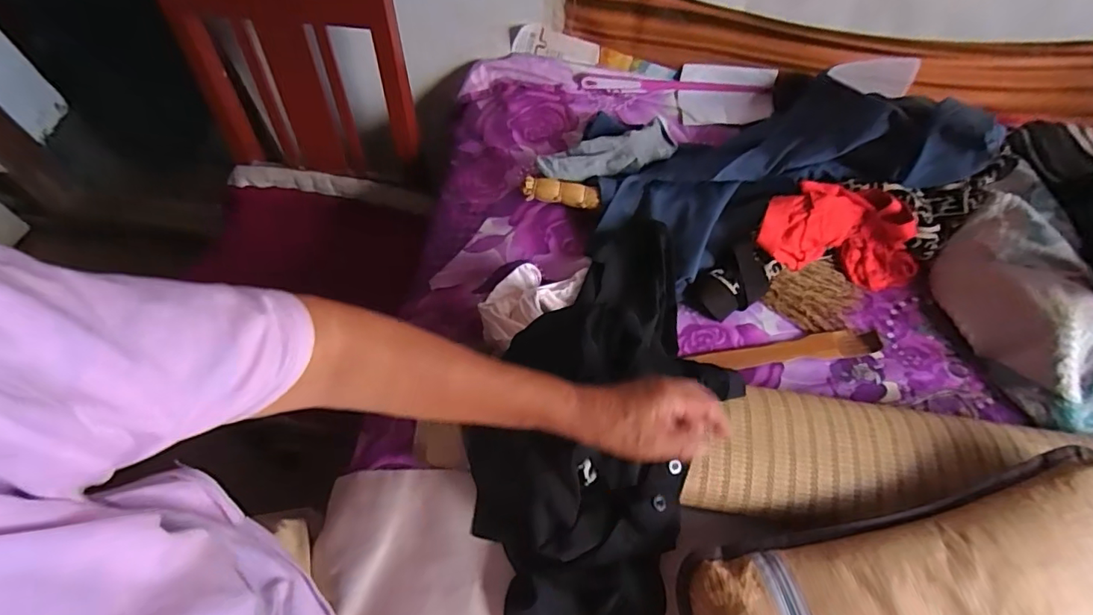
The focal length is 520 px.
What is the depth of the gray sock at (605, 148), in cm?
75.7
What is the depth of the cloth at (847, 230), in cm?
67.6
